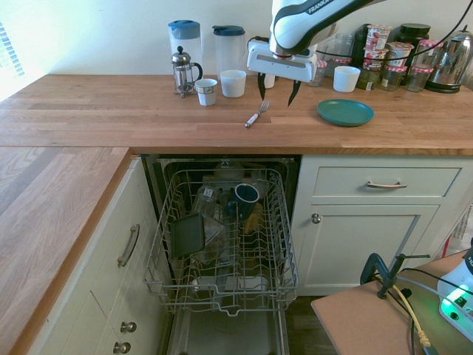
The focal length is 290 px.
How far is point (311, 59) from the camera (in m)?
0.778
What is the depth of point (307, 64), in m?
0.795
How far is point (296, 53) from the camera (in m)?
0.657
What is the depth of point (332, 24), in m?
0.663
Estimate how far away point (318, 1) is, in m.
0.558
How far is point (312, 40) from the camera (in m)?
0.641
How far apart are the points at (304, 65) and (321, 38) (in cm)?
13.7
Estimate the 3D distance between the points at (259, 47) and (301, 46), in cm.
21.1
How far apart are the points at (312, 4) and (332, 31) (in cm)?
13.2
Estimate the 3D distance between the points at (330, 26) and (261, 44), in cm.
21.6
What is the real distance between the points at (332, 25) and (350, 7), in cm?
13.8
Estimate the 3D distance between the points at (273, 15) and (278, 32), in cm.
13.1
